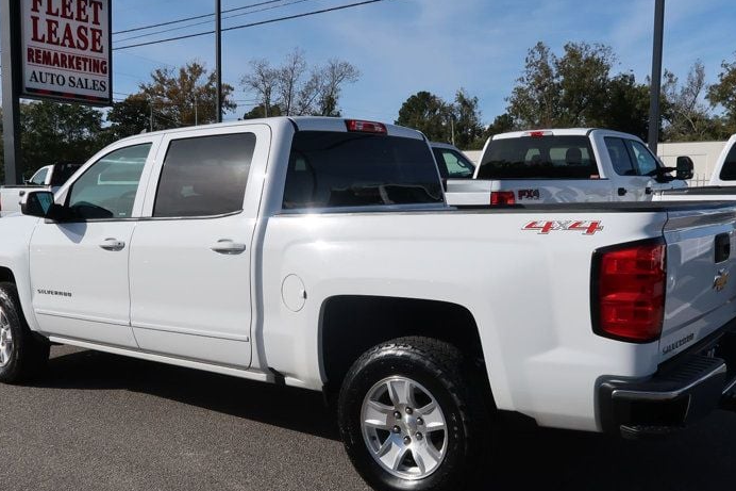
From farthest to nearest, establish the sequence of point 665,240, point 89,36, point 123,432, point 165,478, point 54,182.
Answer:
point 89,36
point 54,182
point 123,432
point 165,478
point 665,240

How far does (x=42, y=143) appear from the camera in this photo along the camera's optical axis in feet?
212

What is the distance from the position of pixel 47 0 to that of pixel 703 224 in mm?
14458

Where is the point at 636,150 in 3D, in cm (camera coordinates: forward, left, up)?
(1109, -372, 131)

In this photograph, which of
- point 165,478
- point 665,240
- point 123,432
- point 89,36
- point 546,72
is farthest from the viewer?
point 546,72

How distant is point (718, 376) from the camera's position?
3.42 meters

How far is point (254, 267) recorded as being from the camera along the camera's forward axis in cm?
427

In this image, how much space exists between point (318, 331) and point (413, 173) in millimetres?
1742

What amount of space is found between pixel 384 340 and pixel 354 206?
956 millimetres

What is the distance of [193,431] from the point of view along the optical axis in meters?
4.86

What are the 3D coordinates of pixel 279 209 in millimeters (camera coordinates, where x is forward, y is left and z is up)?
(4371, 495, 199)

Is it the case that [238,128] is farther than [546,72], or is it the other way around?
[546,72]

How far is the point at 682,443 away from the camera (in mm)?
4642

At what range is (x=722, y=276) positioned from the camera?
3.94 m

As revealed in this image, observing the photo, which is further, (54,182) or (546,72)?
(546,72)

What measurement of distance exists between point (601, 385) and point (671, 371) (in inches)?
15.6

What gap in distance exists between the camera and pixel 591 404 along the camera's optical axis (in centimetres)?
321

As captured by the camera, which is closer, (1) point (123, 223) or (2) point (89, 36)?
(1) point (123, 223)

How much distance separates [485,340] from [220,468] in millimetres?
1745

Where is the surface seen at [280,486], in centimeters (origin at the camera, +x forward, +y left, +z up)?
(399, 46, -125)

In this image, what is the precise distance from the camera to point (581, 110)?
1901 inches

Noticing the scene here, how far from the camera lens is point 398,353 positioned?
3.65 m

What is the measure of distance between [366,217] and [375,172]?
124cm
